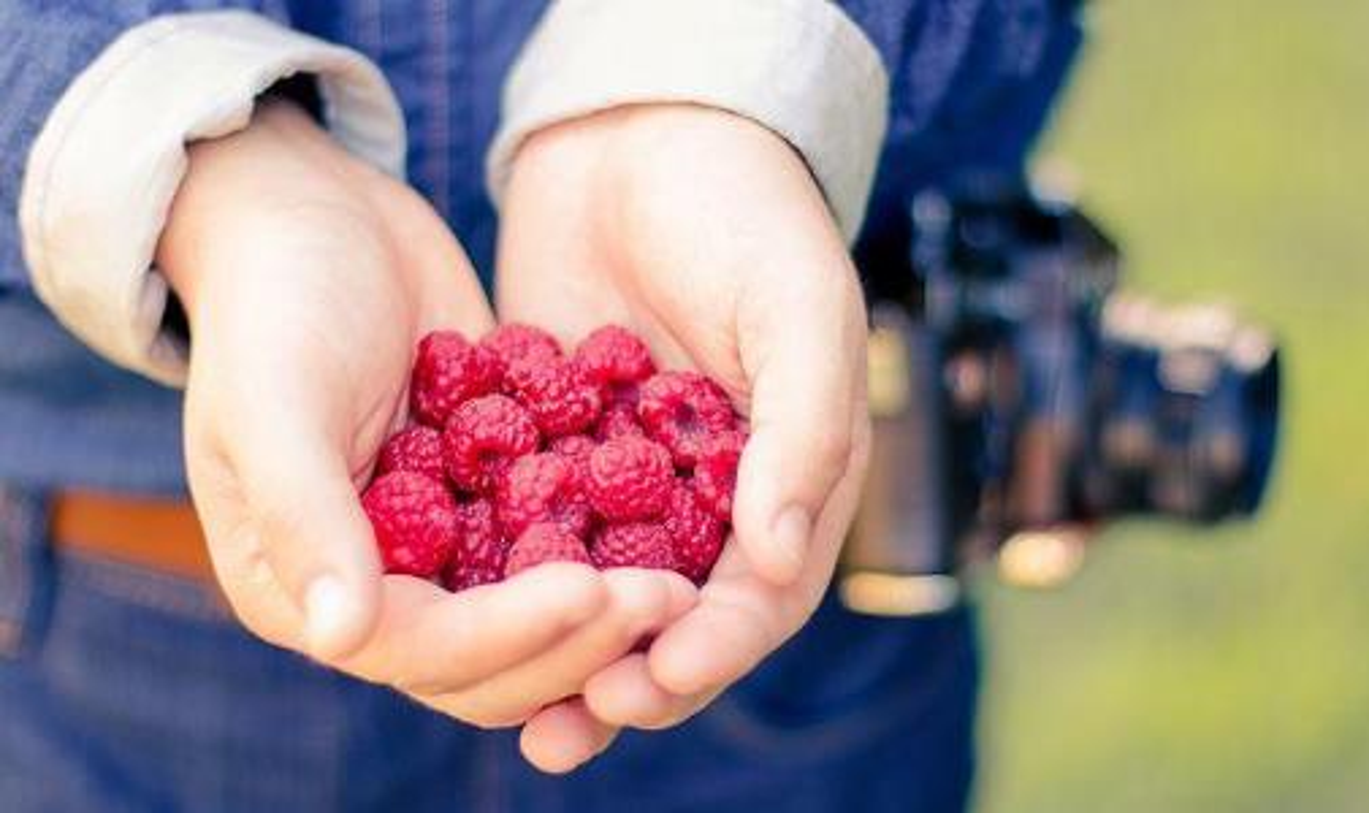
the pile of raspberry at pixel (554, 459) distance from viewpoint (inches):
32.8
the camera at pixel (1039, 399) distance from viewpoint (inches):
37.8
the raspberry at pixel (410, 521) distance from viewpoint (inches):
30.9
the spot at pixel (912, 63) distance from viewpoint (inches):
35.9
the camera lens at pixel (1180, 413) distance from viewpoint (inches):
38.7
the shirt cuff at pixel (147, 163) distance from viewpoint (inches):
31.2
